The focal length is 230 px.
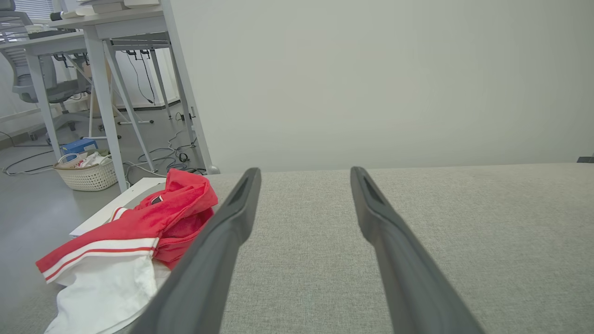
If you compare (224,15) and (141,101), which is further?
(141,101)

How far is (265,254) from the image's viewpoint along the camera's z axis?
289mm

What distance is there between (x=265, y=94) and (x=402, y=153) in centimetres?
44.7

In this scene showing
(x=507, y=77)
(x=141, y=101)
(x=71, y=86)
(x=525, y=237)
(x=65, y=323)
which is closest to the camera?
(x=65, y=323)

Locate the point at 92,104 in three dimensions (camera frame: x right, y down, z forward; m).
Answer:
(-1.852, -0.507, 1.984)

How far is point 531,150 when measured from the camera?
62.2 cm

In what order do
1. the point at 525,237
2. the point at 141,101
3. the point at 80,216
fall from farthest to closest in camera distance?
the point at 141,101 > the point at 80,216 > the point at 525,237

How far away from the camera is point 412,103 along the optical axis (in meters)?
0.61

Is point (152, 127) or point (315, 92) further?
point (152, 127)

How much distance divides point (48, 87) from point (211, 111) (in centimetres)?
214.0

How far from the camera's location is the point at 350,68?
0.59m

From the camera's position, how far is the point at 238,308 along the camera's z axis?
0.761 ft

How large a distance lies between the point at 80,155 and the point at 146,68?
146.9 centimetres

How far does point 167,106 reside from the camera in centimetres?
257.1

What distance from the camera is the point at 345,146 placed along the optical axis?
70.2cm

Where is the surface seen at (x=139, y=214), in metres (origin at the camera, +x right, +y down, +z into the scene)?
(-0.190, 0.066, 0.270)

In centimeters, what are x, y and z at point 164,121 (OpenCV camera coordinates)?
(-142.1, -41.7, 242.0)

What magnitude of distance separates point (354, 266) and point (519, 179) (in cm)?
39.3

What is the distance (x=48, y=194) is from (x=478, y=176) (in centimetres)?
197.6

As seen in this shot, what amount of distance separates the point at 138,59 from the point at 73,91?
68.9 centimetres

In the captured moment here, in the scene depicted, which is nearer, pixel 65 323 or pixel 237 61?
pixel 65 323

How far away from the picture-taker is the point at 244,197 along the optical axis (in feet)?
0.27

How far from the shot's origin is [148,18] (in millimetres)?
741
